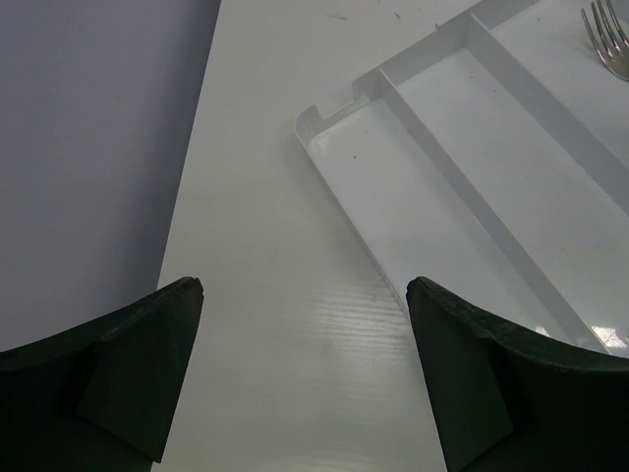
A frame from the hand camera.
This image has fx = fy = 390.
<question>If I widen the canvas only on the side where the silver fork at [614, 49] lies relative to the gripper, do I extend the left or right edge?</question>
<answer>right</answer>
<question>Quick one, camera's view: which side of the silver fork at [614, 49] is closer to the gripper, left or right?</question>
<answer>left</answer>
